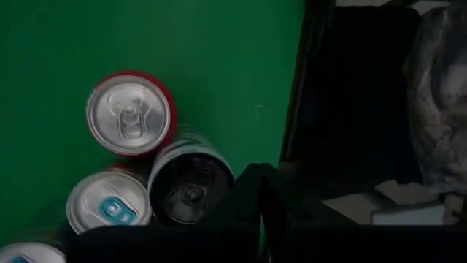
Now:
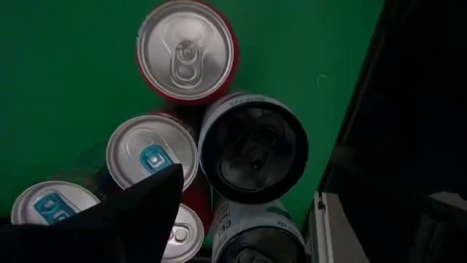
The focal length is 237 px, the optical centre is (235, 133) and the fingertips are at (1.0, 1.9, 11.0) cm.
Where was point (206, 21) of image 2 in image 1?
[143, 88]
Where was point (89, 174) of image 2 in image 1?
[50, 232]
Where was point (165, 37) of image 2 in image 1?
[110, 106]
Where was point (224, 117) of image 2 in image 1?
[164, 169]
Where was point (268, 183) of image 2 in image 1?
[204, 213]
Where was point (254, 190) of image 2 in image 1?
[194, 221]
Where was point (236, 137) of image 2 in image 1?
[177, 182]
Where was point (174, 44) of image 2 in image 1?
[119, 111]
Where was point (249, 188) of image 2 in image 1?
[191, 220]
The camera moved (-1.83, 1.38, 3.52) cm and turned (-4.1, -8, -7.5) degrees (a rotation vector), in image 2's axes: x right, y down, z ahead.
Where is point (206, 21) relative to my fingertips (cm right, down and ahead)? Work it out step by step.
Match in image 1: (143, 88)
Lens distortion: small
With the camera's turn undone = (143, 88) rotated by (4.1, 8, 7.5) degrees = (185, 63)
Shift in y = 63 - 21 = 42 px
Pixels from centre = 63 - 133 = -70 px
Depth = (focal length * move down - pixels from centre * move ahead) / shift = (237 * 1.38 - (-70) * 3.52) / 42 = (327.06 - (-246.4)) / 42 = 573.46 / 42 = 13.7 cm
Right of the camera = (x - centre x) * depth / focal length = (206 - 235) * 13.7 / 237 = -1.7 cm
Down from the camera = (y - centre y) * depth / focal length = (21 - 133) * 13.7 / 237 = -6.5 cm
Offset = (right, down, depth) - fingertips = (-1.7, -6.5, 13.7) - (1.0, 1.9, 11.0) = (-2.7, -8.4, 2.7) cm
Between the fingers? no
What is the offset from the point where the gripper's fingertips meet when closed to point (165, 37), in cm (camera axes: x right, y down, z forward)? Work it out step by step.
Match in image 1: (110, 106)
Lens distortion: small
With the camera's turn undone = (110, 106) rotated by (4.1, 8, 7.5) degrees = (154, 77)
Shift in y = 77 - 37 = 40 px
Pixels from centre = 77 - 133 = -56 px
Depth = (focal length * move down - pixels from centre * move ahead) / shift = (237 * 1.38 - (-56) * 3.52) / 40 = (327.06 - (-197.12)) / 40 = 524.18 / 40 = 13.1 cm
Right of the camera = (x - centre x) * depth / focal length = (165 - 235) * 13.1 / 237 = -3.9 cm
Down from the camera = (y - centre y) * depth / focal length = (37 - 133) * 13.1 / 237 = -5.3 cm
Offset = (right, down, depth) - fingertips = (-3.9, -5.3, 13.1) - (1.0, 1.9, 11.0) = (-4.9, -7.2, 2.1) cm
Between the fingers? no
